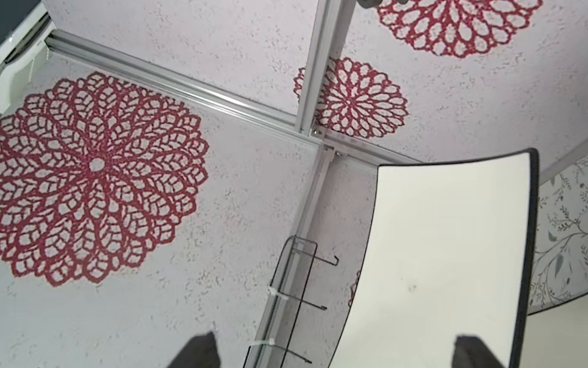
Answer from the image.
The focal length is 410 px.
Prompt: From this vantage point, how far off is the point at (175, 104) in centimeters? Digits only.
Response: 82.4

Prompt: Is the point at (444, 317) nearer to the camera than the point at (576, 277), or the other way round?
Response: point at (444, 317)

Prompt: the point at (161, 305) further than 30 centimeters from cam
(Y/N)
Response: Y.

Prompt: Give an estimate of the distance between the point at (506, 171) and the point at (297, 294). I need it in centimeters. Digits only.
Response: 50.8

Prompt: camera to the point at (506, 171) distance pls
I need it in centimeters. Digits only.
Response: 22.6

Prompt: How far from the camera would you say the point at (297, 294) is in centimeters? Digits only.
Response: 69.2

